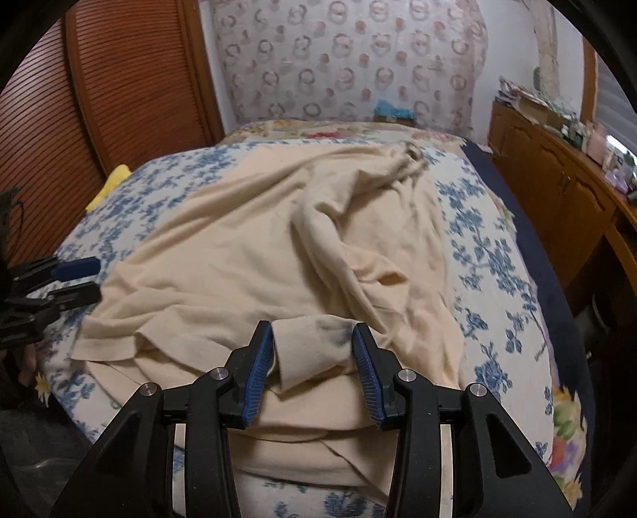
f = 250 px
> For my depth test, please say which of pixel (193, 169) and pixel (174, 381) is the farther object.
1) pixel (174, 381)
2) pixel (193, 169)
2)
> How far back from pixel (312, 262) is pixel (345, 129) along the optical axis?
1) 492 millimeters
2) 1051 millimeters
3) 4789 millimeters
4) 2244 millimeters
2)
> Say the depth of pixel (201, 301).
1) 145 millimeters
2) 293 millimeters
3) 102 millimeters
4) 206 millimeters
1)
